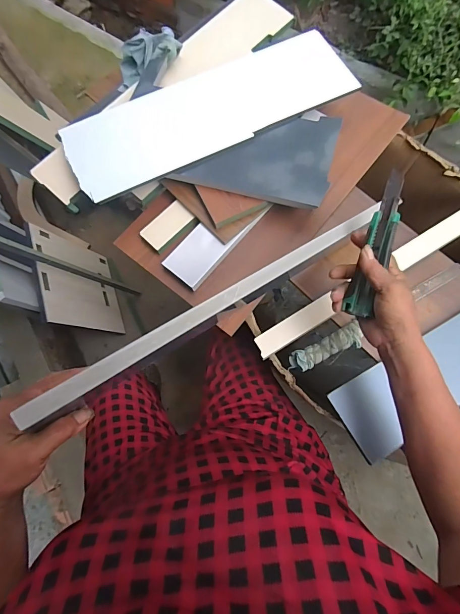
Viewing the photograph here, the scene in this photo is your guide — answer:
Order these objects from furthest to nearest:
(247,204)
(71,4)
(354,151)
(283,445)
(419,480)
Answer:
(71,4) > (354,151) > (247,204) > (283,445) > (419,480)

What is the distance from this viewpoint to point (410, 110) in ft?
4.40

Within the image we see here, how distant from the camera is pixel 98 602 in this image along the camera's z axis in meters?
0.20

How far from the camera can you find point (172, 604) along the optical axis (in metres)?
0.19

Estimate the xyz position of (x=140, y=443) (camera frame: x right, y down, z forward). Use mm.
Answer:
(-142, 216, 536)

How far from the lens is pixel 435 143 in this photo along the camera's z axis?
1.39 meters

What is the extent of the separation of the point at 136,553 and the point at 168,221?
0.47 metres

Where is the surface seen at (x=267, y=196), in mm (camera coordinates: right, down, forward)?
(61, -181, 551)

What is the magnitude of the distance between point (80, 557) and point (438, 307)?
54.6cm

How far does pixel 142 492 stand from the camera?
0.34 meters

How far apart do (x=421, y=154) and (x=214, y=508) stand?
671 millimetres

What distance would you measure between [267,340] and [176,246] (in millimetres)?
219

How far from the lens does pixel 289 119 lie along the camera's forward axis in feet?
1.85

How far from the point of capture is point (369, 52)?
1351mm

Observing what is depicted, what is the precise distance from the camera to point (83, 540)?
242mm

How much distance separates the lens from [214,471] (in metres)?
0.34

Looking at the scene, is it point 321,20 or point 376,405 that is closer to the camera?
point 376,405

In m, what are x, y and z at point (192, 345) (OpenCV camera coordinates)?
(-0.124, 0.126, 1.114)

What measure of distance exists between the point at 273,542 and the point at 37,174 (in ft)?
2.19

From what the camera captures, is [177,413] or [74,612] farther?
[177,413]

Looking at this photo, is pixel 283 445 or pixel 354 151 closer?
pixel 283 445

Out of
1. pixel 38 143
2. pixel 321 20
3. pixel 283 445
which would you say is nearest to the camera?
pixel 283 445

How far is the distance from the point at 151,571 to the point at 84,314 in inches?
33.44
